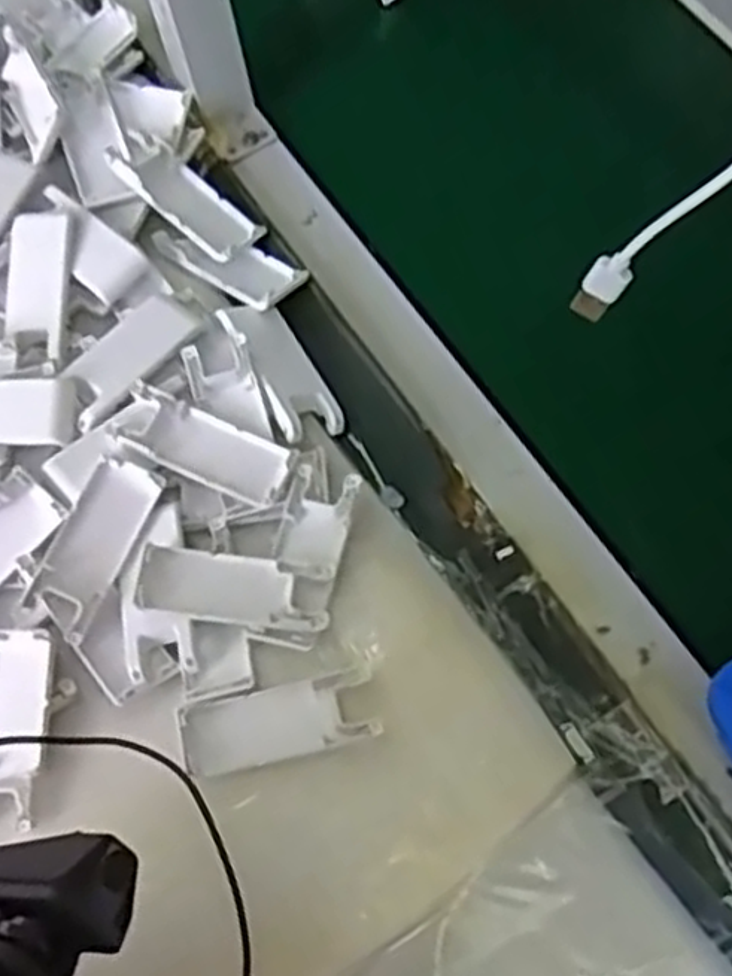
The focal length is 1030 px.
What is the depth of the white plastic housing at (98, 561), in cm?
56.7
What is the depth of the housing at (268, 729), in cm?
53.8
